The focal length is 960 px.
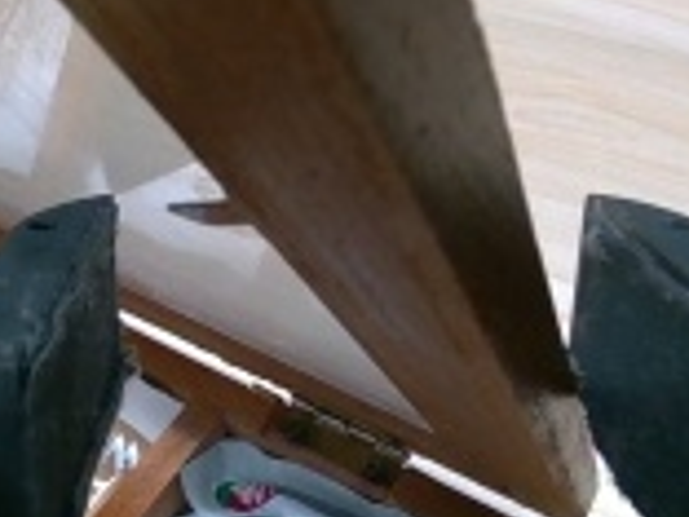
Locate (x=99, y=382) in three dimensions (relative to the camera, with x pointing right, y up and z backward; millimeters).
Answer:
(-22, -11, -85)

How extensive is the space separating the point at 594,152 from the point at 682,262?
220 mm

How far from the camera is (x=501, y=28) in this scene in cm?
34.7

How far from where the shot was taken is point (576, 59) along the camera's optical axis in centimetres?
33.1

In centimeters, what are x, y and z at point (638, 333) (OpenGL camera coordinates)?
(2.6, -0.7, -9.0)

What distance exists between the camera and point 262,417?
0.575 feet

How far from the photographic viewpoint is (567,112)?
312mm

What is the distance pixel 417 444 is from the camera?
0.167m

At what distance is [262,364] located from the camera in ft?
0.579

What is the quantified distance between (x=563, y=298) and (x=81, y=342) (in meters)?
0.196

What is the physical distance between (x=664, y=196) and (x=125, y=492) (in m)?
0.183

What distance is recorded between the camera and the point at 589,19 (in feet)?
1.140

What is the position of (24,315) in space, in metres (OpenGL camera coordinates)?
(-0.025, -0.005, -0.074)

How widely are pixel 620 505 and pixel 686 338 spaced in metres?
0.149

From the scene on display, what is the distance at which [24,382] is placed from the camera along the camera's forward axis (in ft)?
0.221

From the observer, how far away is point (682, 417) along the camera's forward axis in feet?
0.272

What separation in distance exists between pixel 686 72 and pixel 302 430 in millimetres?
212
